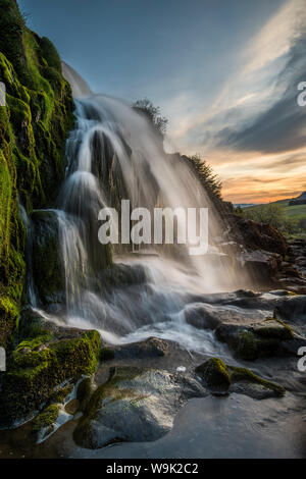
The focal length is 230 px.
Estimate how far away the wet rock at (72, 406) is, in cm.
338.9
